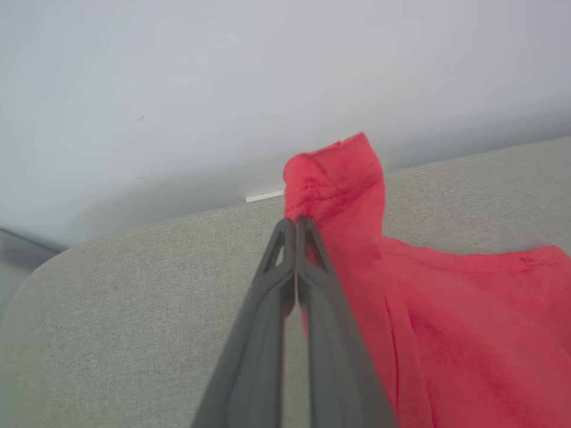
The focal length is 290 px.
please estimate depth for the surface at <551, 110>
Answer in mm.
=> The surface at <551, 110> lies at roughly 389 mm from the camera.
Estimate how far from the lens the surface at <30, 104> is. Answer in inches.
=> The surface at <30, 104> lies at roughly 13.5 in from the camera.
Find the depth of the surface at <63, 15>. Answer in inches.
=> The distance from the camera to the surface at <63, 15> is 10.3 in.
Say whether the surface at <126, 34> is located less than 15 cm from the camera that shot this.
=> no
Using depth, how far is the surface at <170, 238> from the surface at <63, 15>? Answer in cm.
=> The surface at <170, 238> and the surface at <63, 15> sit about 22.6 cm from each other.
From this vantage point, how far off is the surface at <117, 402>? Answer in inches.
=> Measured from the camera, the surface at <117, 402> is 9.7 in away.
